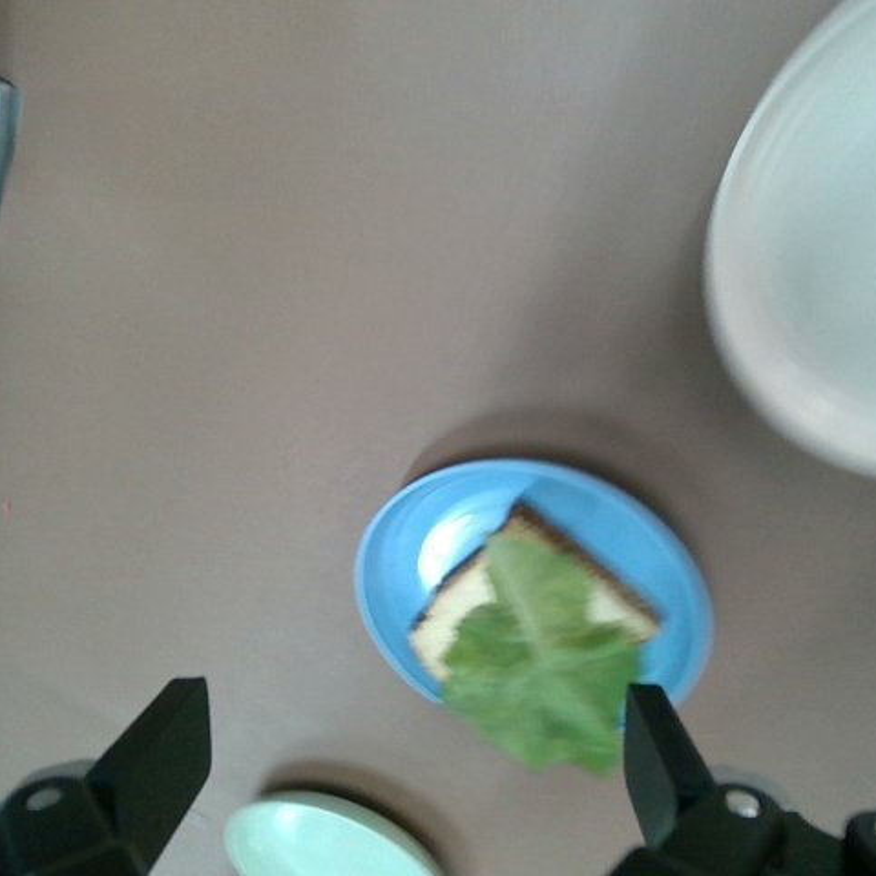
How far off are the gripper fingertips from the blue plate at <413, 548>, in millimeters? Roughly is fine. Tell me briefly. roughly 252 millimetres
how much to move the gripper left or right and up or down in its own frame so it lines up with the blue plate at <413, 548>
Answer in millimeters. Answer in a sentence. The gripper should go 20 millimetres left and 32 millimetres down.
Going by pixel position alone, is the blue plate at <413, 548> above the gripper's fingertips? Yes.
